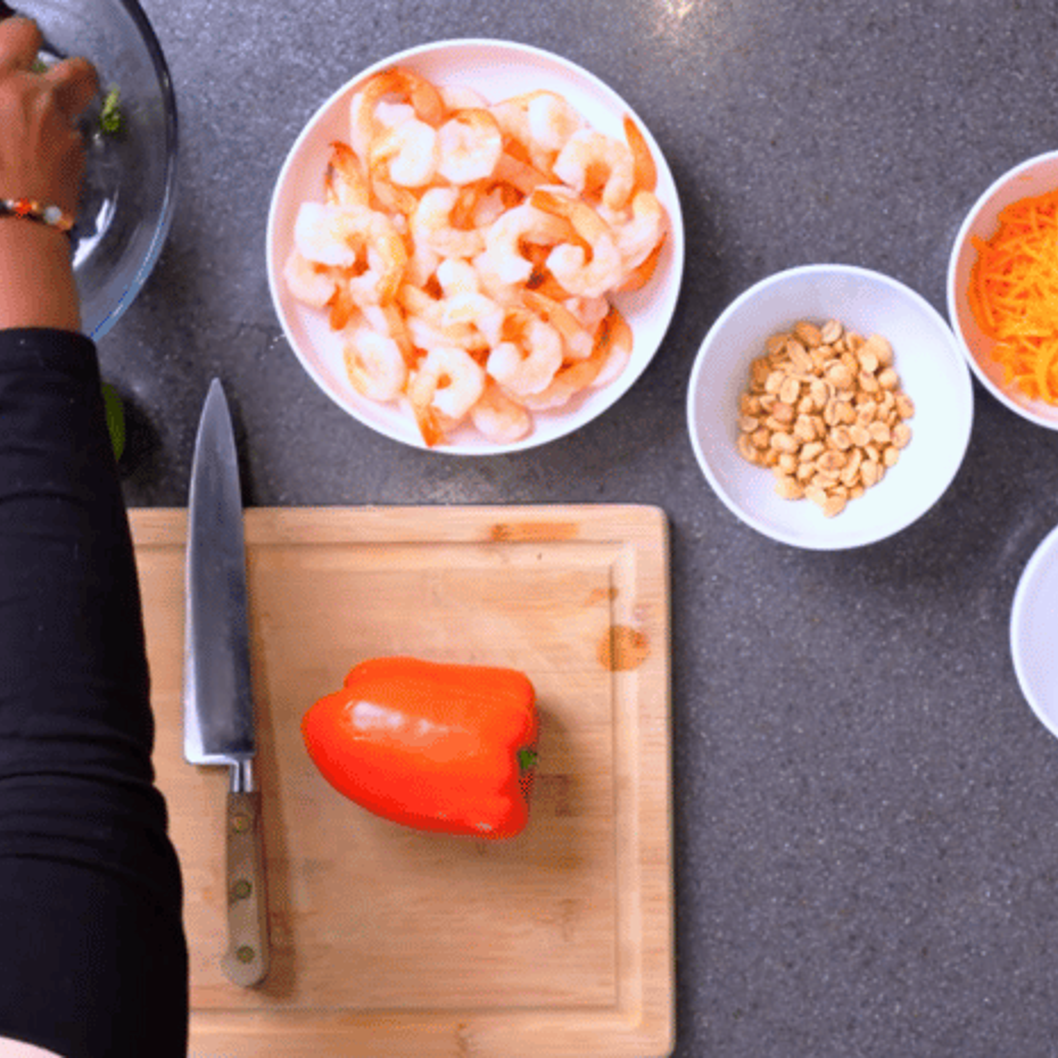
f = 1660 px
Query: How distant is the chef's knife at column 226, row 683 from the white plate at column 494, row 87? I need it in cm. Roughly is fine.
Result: 35 cm.
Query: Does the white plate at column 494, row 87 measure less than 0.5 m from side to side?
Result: Yes.
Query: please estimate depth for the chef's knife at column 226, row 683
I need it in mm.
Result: 872 mm.
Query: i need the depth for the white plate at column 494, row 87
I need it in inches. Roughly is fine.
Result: 35 in.
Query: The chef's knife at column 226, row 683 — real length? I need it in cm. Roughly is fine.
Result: 32 cm.
